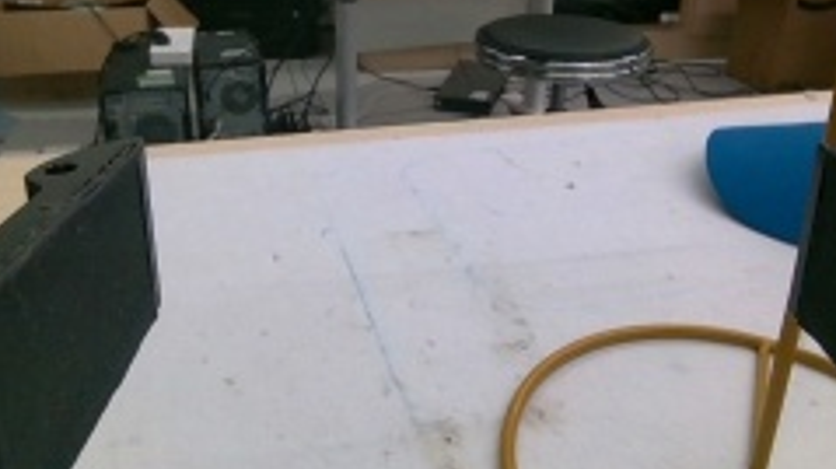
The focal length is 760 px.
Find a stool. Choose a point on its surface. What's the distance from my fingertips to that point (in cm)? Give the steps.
Where the fingertips would meet: pixel (468, 183), depth: about 11.2 cm
Stool: pixel (561, 50), depth: about 129.3 cm
Ahead = object depth - fingertip depth = 129.3 - 11.2 = 118.1 cm
Right of the fingertips: about 27.2 cm
Down from the fingertips: about -15.6 cm
Distance = sqrt(ahead^2 + right^2 + down^2) = sqrt(118.1^2 + 27.2^2 + (-15.6)^2) = 122.2 cm
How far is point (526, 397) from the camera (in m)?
0.268
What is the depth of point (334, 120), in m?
2.225
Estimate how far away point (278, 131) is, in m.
2.168
